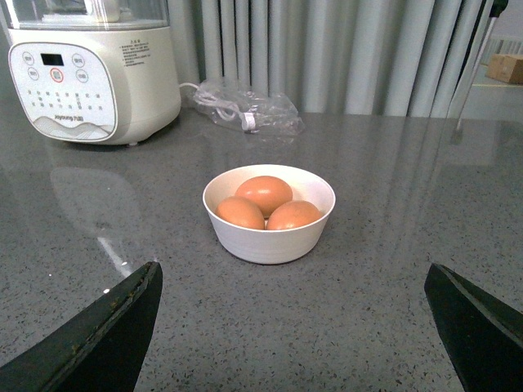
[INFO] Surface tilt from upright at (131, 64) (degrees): 3
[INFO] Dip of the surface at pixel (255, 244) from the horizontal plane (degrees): 74
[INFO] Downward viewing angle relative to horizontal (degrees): 30
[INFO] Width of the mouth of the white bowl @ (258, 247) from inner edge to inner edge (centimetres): 11.2
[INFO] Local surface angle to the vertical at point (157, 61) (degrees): 1
